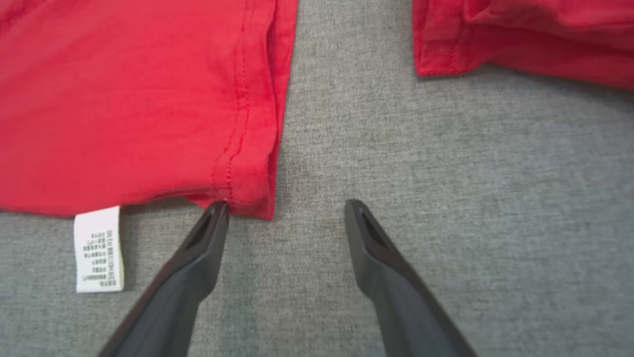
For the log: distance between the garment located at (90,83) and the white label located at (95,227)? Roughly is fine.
0.08 meters.
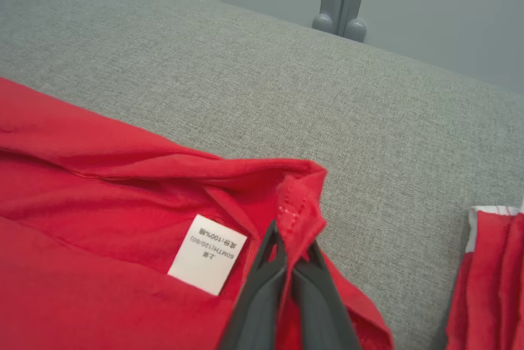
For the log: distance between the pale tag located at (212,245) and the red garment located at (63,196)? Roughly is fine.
0.09 meters.
